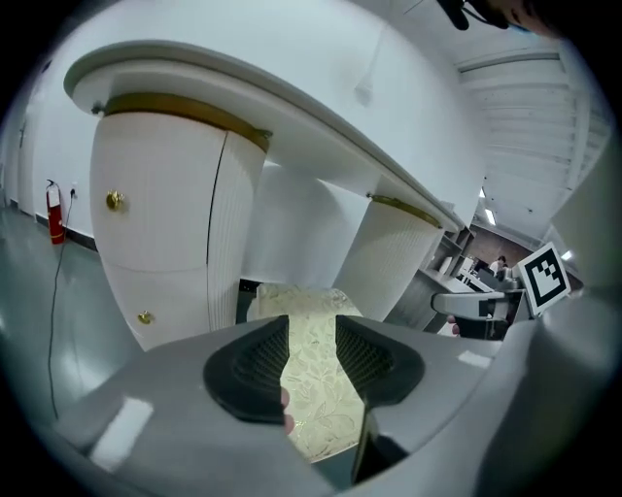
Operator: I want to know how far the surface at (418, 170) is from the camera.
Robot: 99.7 centimeters
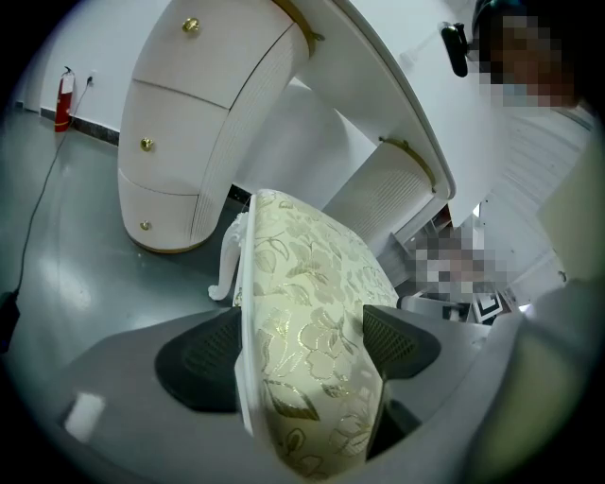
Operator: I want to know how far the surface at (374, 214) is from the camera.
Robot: 50.6 centimeters
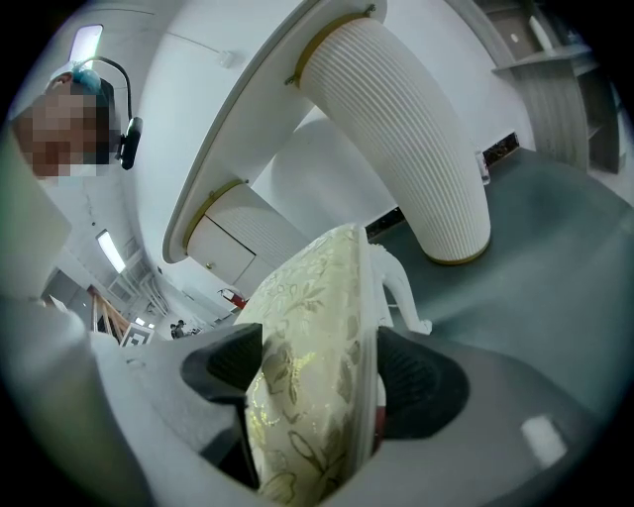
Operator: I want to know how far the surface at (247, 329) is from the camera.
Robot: 7.0 centimeters
